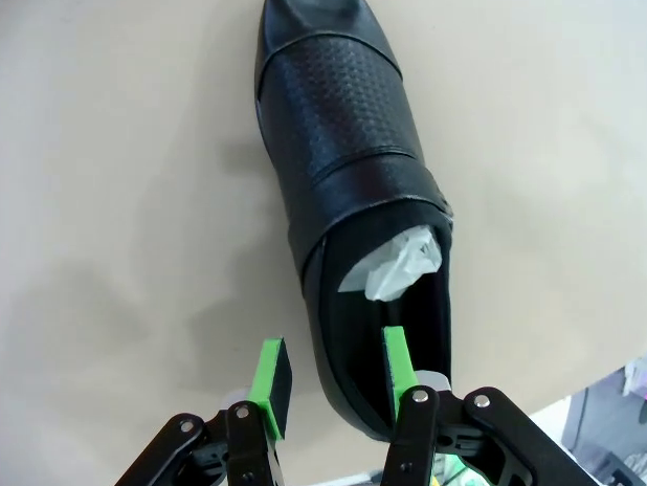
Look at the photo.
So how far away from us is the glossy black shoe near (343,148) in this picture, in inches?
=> About 6.1 in
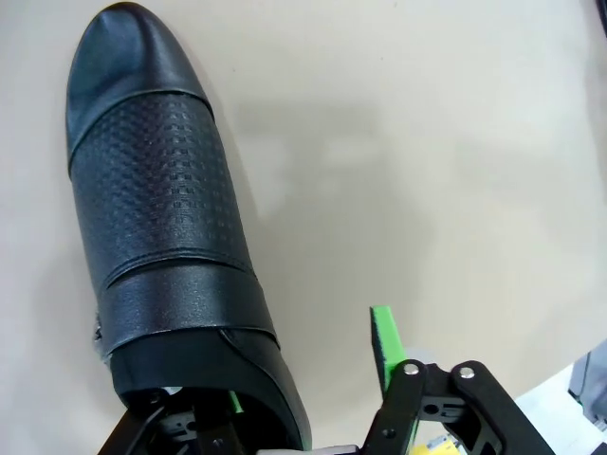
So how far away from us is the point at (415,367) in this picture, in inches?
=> About 4.0 in
